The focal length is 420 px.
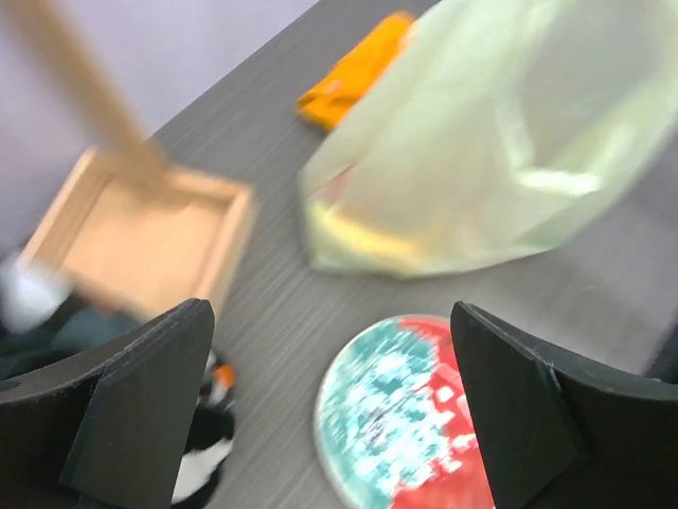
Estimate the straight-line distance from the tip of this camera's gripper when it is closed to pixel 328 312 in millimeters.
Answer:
367

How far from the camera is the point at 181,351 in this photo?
119 mm

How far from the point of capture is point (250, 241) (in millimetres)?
551

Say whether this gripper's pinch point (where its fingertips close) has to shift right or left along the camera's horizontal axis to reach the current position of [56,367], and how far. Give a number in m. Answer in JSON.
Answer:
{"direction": "left", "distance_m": 0.055}

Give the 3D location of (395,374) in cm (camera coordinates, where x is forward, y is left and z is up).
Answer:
(47.1, -6.3, -13.4)

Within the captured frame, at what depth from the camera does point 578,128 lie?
322 mm

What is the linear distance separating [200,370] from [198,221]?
45.5 cm

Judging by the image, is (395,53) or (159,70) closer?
(159,70)

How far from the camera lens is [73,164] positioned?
1.800ft

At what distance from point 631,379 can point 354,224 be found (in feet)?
1.21

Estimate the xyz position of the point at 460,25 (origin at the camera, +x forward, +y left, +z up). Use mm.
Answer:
(233, -68, 130)

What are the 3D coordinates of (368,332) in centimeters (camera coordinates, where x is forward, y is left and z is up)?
(47.6, -3.2, -8.6)

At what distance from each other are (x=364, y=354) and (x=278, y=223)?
21.1 cm

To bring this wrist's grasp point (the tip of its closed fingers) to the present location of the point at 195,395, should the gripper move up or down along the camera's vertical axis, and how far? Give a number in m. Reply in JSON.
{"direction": "down", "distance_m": 0.025}

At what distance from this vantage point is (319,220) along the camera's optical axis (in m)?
0.45

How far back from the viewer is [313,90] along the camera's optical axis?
0.60 m

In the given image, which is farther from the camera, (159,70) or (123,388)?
(159,70)

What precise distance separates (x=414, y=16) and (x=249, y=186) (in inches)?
16.59

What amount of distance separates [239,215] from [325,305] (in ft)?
0.51

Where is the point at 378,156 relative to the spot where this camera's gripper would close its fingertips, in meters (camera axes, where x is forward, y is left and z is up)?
(0.202, -0.036, 0.103)

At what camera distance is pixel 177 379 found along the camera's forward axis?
0.377 feet

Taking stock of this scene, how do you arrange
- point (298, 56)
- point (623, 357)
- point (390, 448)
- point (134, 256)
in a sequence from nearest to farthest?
1. point (390, 448)
2. point (623, 357)
3. point (134, 256)
4. point (298, 56)

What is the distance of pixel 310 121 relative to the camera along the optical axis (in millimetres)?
623

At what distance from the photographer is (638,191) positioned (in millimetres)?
571

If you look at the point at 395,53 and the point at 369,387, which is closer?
the point at 369,387

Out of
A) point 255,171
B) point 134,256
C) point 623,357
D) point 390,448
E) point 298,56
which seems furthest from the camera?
point 298,56

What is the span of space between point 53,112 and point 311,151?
32.0cm
